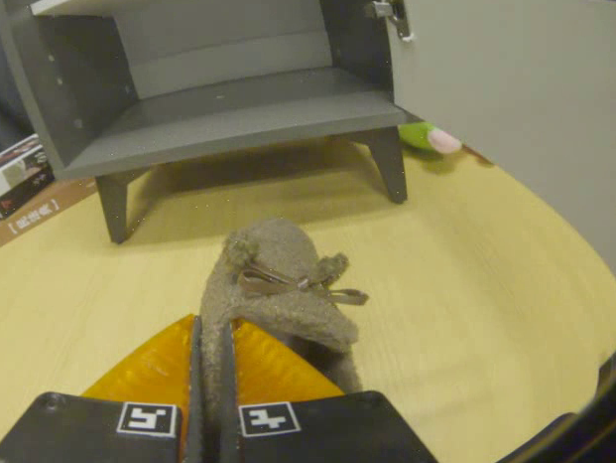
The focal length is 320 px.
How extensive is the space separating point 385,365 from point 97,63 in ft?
1.477

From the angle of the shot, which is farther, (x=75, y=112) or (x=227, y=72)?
(x=227, y=72)

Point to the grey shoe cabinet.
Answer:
[206, 117]

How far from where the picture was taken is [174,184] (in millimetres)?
418

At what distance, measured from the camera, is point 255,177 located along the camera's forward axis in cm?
42.0

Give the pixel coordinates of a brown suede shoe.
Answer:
[281,286]

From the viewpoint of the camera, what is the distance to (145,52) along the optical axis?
346 millimetres

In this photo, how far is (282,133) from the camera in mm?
239

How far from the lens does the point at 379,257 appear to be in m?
0.286

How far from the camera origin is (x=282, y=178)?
0.413 meters

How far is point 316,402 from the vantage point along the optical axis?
3.13 inches

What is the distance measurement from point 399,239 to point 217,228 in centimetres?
19.3

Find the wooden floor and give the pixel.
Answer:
(39, 297)

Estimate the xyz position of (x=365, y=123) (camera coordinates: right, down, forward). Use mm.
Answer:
(53, -98, 250)

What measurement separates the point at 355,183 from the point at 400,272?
165mm

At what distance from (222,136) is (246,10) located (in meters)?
0.286

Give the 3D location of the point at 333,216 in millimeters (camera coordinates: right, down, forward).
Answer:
(28, -18, 341)

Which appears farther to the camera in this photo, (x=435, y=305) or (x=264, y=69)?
(x=264, y=69)

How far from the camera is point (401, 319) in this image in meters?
0.229

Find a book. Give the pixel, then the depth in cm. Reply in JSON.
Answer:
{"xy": [10, 181], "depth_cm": 33.5}

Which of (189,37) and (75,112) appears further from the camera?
(189,37)
